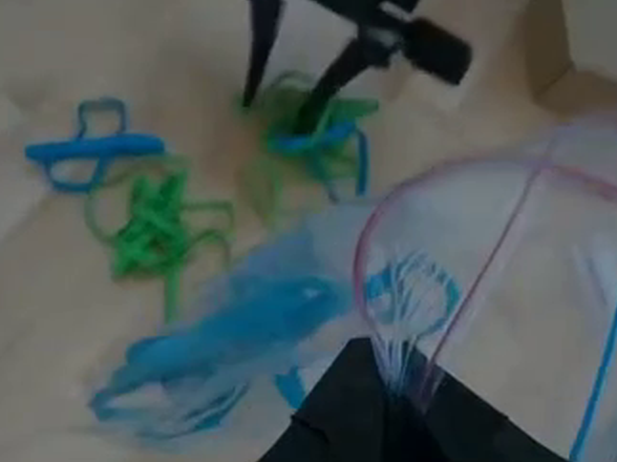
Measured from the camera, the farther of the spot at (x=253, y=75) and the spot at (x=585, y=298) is the spot at (x=585, y=298).
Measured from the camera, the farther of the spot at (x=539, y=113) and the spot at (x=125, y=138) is the spot at (x=539, y=113).
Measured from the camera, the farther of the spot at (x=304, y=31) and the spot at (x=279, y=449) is the spot at (x=304, y=31).
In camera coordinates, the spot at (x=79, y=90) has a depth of 40 cm.
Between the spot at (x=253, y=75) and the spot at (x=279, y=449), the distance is 36 cm.
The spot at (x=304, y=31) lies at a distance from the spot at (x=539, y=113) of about 21 cm.
